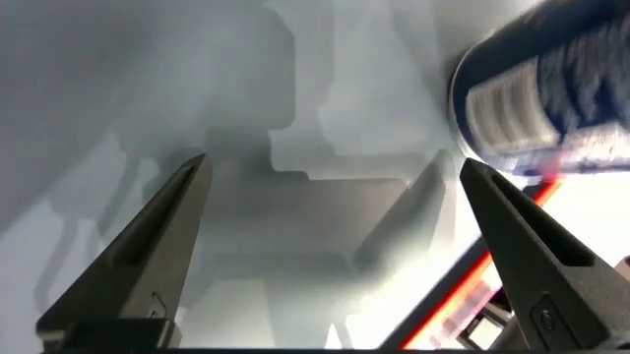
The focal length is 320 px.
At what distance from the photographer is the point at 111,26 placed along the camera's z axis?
136 millimetres

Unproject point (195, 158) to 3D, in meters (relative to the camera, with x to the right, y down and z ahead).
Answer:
(-0.044, -0.009, 0.122)

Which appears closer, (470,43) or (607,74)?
(607,74)

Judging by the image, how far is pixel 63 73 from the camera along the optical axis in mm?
134

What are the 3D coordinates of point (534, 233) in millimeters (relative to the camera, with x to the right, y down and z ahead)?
(60, 14, 88)

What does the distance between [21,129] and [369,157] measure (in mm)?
145

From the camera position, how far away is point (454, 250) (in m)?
0.143

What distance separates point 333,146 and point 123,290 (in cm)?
9.5

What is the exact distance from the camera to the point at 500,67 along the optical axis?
0.361 ft

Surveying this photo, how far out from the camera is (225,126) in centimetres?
13.8

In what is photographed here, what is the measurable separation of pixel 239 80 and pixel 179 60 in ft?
0.087

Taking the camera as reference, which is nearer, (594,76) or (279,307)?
(594,76)

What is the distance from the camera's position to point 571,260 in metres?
0.082

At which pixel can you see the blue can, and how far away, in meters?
[551, 88], 0.091 meters

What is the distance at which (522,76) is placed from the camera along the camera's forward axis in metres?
0.100

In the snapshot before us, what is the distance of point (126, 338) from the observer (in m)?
0.061

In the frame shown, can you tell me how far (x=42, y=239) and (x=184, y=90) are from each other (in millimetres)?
83
